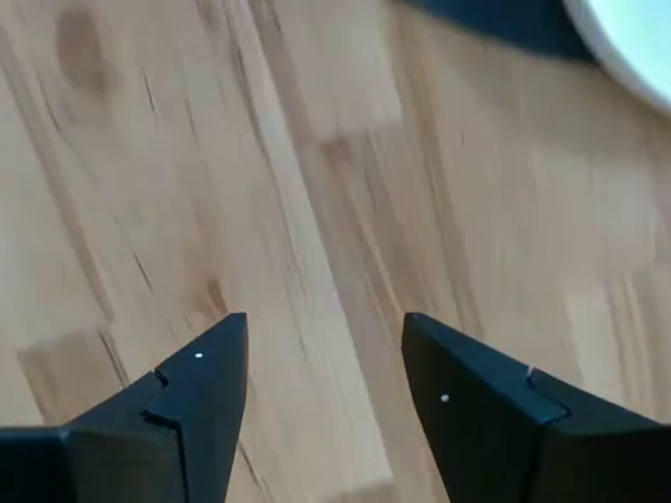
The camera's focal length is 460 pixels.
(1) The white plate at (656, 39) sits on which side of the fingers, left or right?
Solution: right
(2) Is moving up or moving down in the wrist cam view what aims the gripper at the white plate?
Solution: up
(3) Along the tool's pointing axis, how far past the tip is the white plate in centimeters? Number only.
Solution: 8.1
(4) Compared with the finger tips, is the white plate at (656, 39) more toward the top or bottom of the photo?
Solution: top
